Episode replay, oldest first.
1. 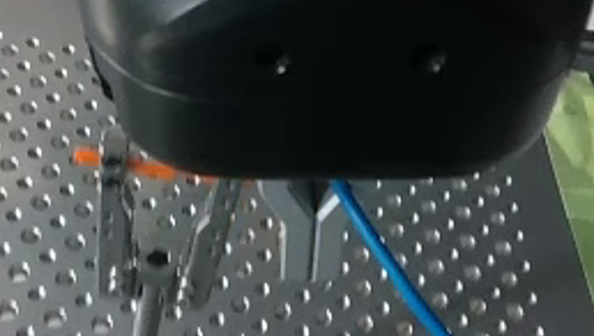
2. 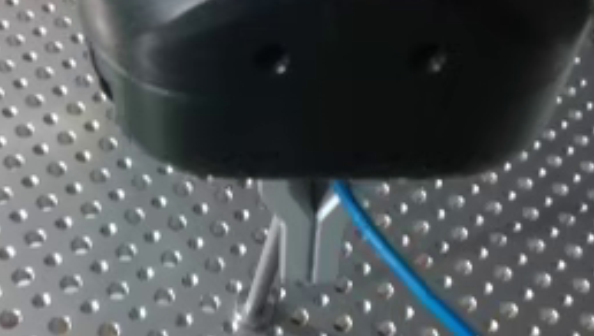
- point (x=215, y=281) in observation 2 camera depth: 12.1 in
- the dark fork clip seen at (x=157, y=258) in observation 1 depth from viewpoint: 7.4 in
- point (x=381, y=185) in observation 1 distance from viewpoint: 15.4 in
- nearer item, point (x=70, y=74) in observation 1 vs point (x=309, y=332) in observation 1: Point (x=309, y=332) in observation 1
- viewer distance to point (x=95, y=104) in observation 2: 14.1 in
